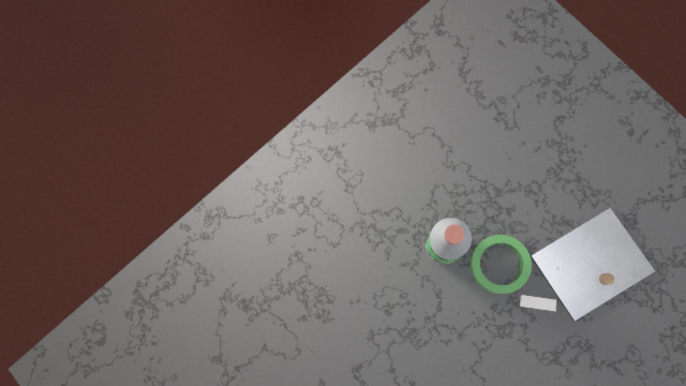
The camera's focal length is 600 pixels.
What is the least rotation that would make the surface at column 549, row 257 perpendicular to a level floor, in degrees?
about 90°
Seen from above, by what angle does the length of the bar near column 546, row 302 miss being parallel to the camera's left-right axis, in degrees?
about 8°
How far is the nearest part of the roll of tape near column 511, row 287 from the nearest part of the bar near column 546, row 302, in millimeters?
about 13 millimeters
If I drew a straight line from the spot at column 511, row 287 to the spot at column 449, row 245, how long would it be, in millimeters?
about 192 millimeters
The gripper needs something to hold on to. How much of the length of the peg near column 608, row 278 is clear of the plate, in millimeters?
about 17 millimeters
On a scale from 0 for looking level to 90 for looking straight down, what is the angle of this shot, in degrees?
about 78°
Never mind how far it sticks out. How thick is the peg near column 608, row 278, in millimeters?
about 21 millimeters
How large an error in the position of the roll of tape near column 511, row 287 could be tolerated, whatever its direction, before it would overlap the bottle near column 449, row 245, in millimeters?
about 19 millimeters
